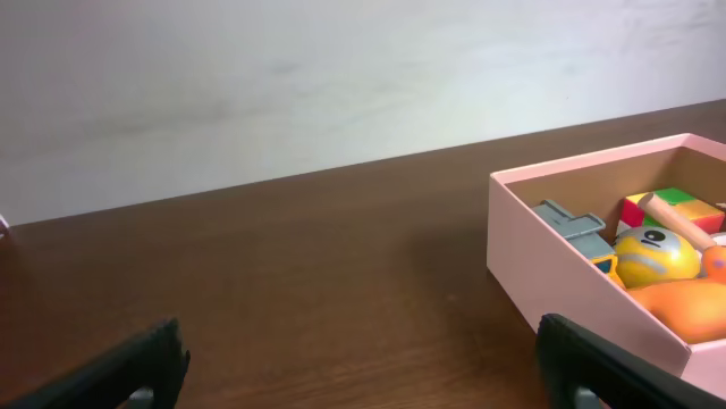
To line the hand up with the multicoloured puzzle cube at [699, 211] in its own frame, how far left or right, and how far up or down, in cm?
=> Right: 28.2 centimeters, down: 6.8 centimeters.
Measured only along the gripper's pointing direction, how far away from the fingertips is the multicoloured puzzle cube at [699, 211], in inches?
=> 8.0 inches.
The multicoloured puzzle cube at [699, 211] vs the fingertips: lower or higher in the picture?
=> Higher.
